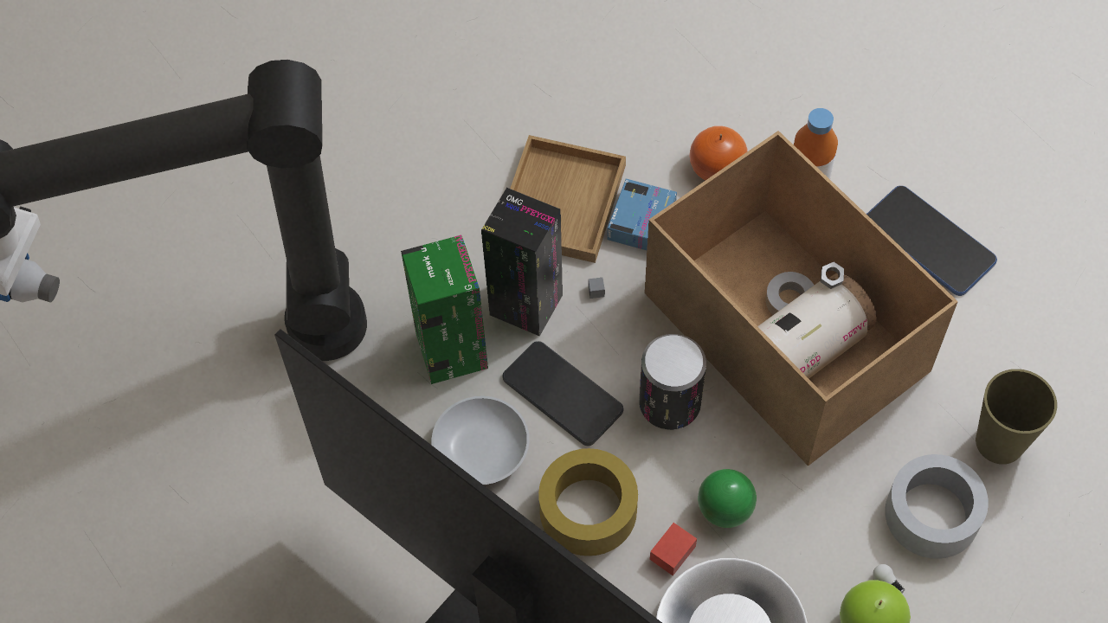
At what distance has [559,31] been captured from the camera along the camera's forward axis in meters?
2.316

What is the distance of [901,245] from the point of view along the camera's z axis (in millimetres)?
2130

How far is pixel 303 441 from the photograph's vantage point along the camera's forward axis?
2.020 meters

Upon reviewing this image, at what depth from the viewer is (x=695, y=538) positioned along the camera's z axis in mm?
1925

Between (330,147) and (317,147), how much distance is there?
1.760ft

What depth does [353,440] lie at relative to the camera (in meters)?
1.688

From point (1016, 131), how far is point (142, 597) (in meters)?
1.242

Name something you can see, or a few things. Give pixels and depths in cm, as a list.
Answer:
- can (672, 381): 192.8 cm
- cup (1016, 411): 198.7 cm

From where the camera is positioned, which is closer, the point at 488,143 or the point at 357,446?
the point at 357,446

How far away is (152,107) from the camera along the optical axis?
2.264 metres

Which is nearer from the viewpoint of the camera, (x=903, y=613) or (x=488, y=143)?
(x=903, y=613)

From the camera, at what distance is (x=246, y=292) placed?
212.2 cm

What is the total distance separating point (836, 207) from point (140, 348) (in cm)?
86.0

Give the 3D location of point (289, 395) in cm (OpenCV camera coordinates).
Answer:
(-31.9, 10.2, 205.0)

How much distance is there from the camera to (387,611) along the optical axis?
6.281 ft

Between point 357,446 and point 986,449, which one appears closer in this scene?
point 357,446

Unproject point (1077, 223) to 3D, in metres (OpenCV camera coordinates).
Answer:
(0.661, -0.111, 2.151)

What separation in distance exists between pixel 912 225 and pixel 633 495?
0.528 m
